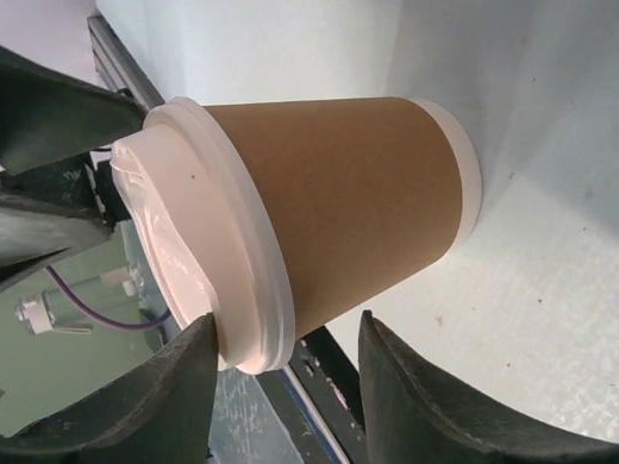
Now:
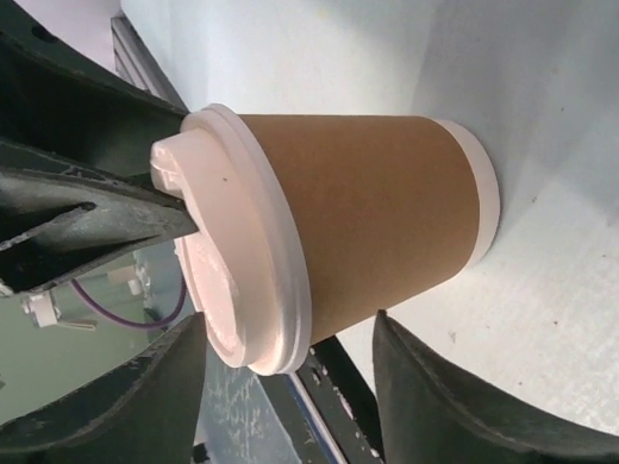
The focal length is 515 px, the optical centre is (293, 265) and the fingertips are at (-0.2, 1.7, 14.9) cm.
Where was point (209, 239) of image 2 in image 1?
[179, 241]
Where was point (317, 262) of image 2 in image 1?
[298, 255]
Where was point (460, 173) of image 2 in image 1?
[439, 153]
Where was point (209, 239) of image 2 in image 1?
[179, 241]
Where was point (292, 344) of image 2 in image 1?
[276, 343]
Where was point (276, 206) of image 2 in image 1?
[249, 201]
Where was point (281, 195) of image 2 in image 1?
[253, 190]
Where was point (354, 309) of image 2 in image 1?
[339, 300]
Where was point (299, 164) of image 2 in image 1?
[273, 155]
